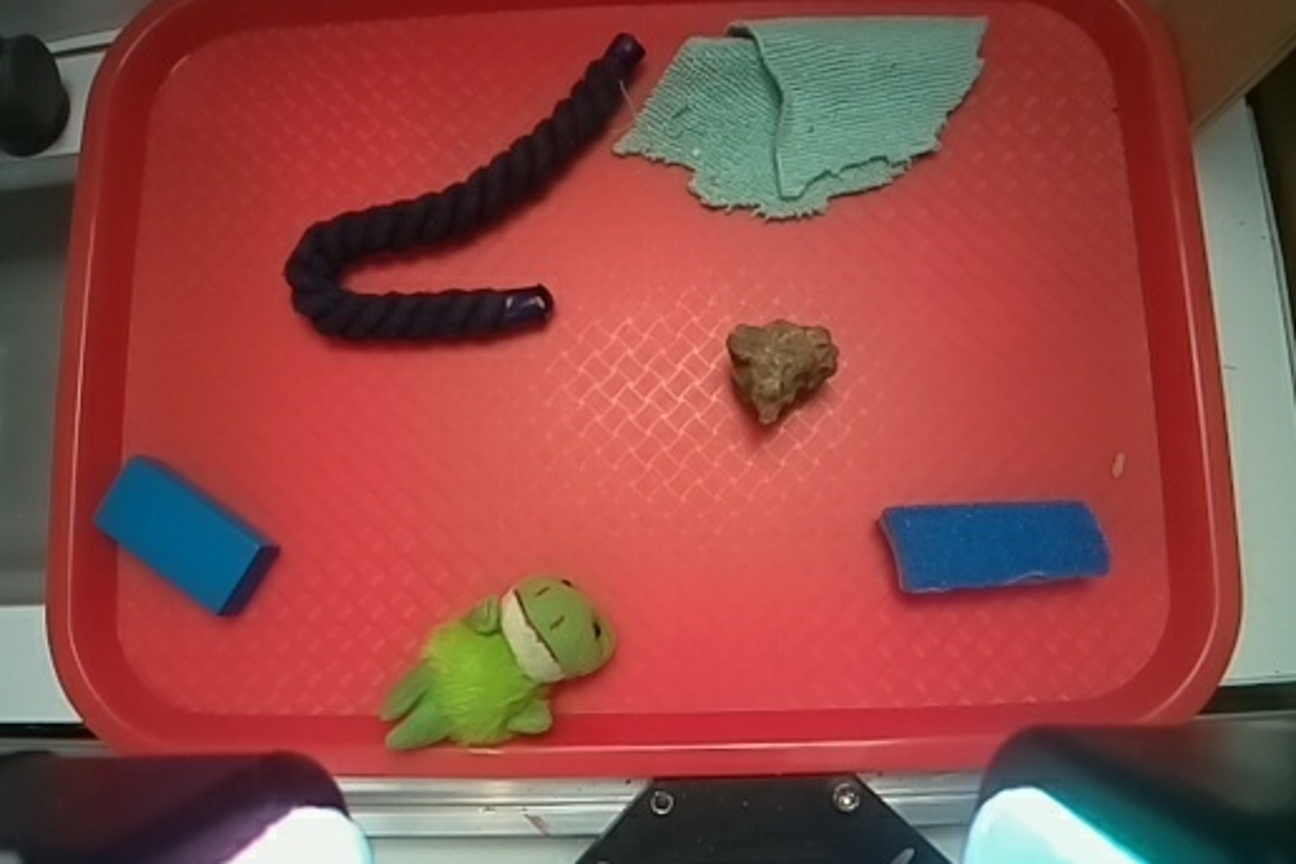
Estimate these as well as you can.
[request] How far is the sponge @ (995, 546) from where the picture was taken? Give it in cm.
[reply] 27.6cm
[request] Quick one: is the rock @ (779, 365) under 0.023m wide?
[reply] no
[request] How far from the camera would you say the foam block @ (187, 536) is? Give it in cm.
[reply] 28.4cm
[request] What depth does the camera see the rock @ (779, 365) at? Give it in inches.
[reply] 10.9in
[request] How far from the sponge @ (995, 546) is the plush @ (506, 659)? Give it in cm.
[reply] 16.6cm
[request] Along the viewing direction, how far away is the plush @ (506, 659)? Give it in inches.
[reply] 10.2in
